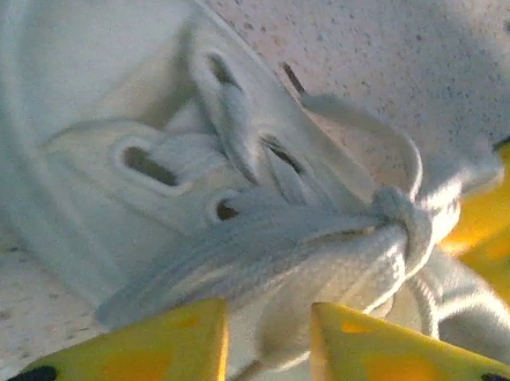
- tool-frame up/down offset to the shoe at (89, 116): up by 1.1 inches
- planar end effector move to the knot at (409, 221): right by 1.2 inches, then up by 0.6 inches
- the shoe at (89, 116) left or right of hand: left
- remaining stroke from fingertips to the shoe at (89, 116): 2.0 inches
